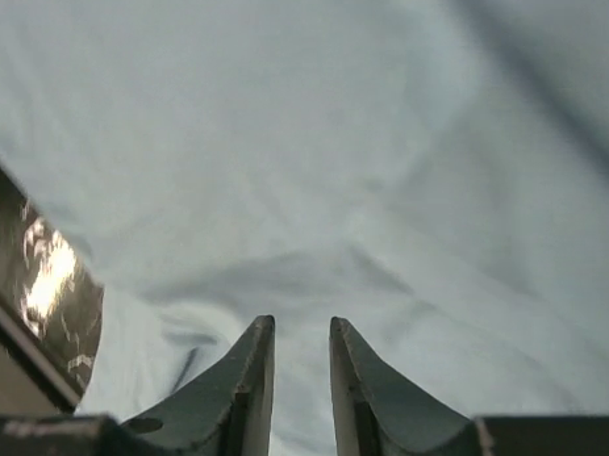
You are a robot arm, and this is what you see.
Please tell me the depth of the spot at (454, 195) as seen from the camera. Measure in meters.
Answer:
Roughly 0.224 m.
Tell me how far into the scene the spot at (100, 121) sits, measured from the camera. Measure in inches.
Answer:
Roughly 11.8 in.
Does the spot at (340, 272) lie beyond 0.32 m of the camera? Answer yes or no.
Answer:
no
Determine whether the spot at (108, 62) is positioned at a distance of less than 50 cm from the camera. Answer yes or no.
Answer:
yes
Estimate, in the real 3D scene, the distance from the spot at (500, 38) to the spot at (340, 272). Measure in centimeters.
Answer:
approx 12.3 cm
